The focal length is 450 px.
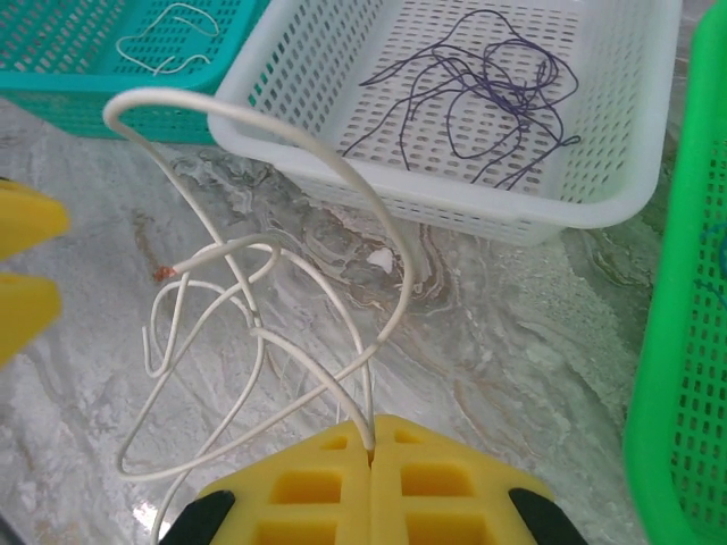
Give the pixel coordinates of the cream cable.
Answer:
(256, 329)

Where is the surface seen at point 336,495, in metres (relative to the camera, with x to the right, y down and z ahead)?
(-0.005, 0.036, 0.071)

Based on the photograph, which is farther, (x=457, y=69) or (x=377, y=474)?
(x=457, y=69)

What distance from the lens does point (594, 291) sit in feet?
1.01

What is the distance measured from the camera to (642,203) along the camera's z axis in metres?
0.22

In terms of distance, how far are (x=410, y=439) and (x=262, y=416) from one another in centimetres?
24.4

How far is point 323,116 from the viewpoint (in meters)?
0.38

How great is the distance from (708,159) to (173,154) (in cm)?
40.8

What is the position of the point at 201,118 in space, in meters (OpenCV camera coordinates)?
(-0.131, -0.124, 0.353)

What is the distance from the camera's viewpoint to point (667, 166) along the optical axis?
340 mm

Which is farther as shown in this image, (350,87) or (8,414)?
(350,87)

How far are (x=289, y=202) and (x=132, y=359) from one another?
0.17 m

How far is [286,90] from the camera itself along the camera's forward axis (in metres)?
0.33

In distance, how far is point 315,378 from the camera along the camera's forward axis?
0.31 metres

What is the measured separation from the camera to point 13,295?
0.15m

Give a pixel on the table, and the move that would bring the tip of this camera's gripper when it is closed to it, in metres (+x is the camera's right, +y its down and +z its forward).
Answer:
[534,375], offset (0.110, 0.032, 0.197)

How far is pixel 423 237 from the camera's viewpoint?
34.4 cm

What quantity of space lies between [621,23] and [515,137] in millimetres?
108

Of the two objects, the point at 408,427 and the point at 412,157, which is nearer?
the point at 408,427
